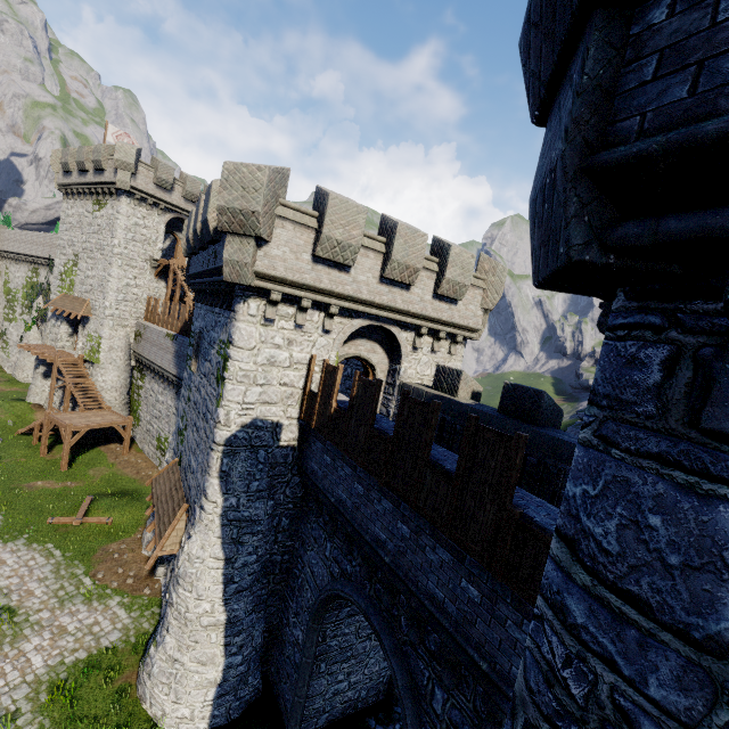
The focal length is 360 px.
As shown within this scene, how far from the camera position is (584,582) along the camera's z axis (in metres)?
2.26

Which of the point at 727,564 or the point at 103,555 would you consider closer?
the point at 727,564

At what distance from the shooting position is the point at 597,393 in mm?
2422

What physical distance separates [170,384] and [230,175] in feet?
68.3

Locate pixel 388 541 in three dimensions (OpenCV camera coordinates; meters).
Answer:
(0.54, 3.94, 8.11)

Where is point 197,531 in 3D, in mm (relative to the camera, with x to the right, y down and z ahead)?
(-5329, 5329, 11641)

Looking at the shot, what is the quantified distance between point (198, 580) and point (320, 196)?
40.8ft

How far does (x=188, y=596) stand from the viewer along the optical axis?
37.2 feet

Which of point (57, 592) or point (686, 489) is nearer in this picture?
point (686, 489)

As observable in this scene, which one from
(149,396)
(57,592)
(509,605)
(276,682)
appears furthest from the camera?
(149,396)

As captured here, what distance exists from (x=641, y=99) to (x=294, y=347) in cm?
1075

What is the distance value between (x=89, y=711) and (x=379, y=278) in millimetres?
16602

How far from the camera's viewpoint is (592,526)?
227 cm

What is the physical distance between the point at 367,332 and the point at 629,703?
12.6 metres

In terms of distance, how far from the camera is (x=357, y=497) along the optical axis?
9.36 meters

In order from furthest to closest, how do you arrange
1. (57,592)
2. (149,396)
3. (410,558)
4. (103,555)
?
(149,396) > (103,555) > (57,592) > (410,558)

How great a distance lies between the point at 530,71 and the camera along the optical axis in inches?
114

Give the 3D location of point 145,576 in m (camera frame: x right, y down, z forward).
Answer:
(-10.32, 10.00, 17.16)

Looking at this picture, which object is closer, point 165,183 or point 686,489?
point 686,489

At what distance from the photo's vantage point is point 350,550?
1005cm

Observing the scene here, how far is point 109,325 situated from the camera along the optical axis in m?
29.6

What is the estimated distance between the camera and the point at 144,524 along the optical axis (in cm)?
2080

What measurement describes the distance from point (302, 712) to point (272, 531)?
17.6 ft
